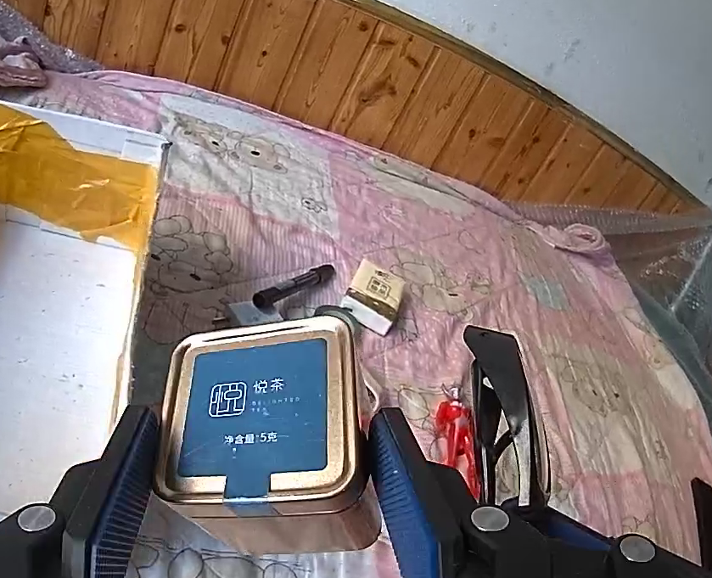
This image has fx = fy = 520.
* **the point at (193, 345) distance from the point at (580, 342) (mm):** 695
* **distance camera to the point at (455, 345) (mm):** 558
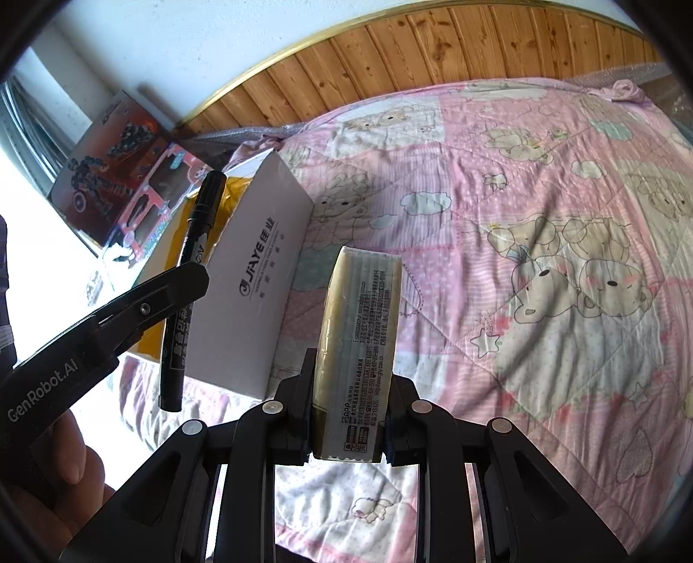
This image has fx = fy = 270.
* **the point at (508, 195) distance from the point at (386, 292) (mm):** 280
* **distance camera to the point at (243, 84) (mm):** 527
